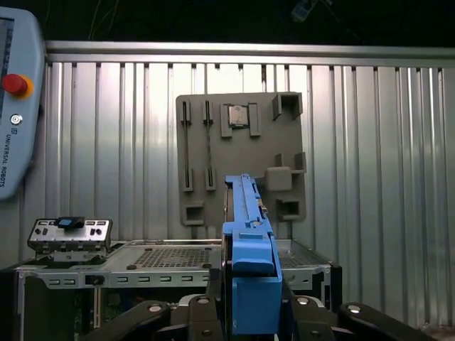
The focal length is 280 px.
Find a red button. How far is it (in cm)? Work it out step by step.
Pixel: (15, 84)
Endpoints: (15, 74), (15, 95)
Size in pixels = 95 - 74 = 21 px
Real size: about 3.0 cm
Depth = focal length * real size / size in pixels = 280 * 3.0 / 21 = 40.0 cm
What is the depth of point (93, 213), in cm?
45.6
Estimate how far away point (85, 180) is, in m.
0.458
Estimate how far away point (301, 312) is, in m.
0.100
